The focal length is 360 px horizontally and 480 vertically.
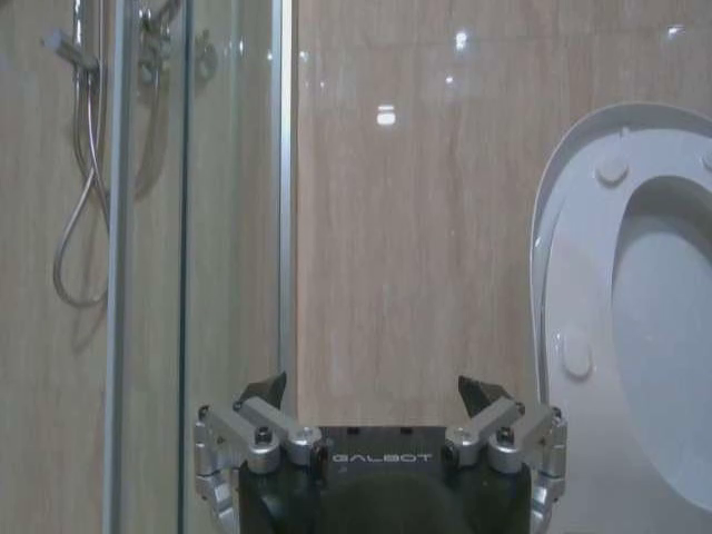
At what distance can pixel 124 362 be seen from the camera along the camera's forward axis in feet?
1.177

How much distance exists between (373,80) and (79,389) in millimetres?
844

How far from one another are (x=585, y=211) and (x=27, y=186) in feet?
3.728

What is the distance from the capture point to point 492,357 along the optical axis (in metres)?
0.736

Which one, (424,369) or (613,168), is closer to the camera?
(613,168)

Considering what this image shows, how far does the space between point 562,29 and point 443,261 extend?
476 millimetres

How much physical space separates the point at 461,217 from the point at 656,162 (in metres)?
0.355

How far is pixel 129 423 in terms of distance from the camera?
1.176 feet

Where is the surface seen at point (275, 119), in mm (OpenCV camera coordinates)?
(-180, -249, 760)

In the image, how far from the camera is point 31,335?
0.815 meters

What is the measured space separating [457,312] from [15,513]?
1.016m

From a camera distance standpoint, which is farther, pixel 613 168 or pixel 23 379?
pixel 23 379

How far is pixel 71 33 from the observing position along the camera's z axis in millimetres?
823

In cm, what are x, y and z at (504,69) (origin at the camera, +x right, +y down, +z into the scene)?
(32.3, -34.7, 79.8)

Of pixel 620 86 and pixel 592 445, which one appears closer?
pixel 592 445

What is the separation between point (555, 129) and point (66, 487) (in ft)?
3.980

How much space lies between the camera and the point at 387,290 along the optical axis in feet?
2.571

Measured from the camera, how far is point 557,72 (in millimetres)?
781

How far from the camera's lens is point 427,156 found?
79.9cm

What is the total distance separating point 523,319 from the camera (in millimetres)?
732

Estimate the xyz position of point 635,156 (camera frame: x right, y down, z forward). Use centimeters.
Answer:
(36.8, -12.0, 47.4)
